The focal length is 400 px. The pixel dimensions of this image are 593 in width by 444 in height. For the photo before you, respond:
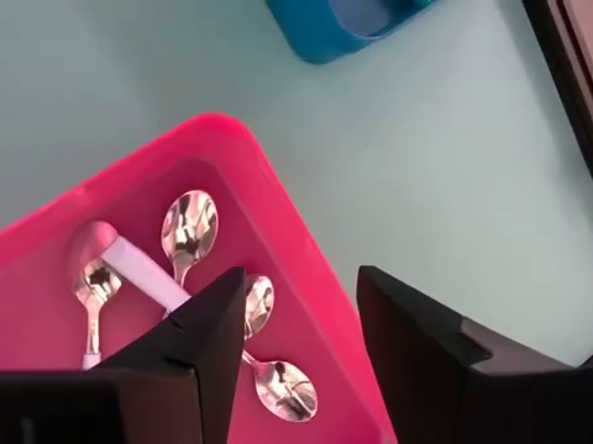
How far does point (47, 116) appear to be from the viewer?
0.200 m

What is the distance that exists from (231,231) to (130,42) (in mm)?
116

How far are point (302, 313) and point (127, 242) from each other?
110 mm

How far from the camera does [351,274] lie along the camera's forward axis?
26.2 cm

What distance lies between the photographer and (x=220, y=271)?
23.1 centimetres

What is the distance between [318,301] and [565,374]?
0.656ft

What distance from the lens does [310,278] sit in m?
0.234

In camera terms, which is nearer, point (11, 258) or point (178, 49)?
point (11, 258)

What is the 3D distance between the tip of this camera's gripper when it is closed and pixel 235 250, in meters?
0.131

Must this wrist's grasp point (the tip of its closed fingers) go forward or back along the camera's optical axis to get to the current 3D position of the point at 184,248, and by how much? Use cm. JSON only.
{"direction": "forward", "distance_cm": 10.5}

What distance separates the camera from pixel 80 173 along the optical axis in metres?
0.206

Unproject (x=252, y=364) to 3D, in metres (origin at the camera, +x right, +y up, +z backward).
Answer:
(-0.026, -0.084, -0.235)

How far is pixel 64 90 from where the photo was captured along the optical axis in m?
0.202

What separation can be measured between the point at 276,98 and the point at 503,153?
0.174 metres

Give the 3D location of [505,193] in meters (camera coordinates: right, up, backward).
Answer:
(0.152, 0.021, -0.302)

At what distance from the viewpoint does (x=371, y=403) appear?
0.262 metres

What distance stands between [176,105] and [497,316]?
0.266 metres

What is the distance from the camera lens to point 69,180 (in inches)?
8.05

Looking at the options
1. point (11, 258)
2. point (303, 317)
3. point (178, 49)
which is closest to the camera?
point (11, 258)

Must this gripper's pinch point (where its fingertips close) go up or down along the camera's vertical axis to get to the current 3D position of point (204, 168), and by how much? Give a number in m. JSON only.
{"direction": "up", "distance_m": 0.050}

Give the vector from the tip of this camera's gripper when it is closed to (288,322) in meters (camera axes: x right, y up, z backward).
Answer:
(-0.009, -0.041, -0.135)

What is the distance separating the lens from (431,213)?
0.281 meters

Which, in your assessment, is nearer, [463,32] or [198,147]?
[198,147]

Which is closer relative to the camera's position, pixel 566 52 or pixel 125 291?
pixel 125 291

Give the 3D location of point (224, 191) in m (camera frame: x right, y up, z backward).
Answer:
(-0.042, 0.017, -0.232)

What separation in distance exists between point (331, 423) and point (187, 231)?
0.153 meters

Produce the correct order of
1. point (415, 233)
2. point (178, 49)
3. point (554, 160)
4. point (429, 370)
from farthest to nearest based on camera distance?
point (554, 160)
point (415, 233)
point (178, 49)
point (429, 370)
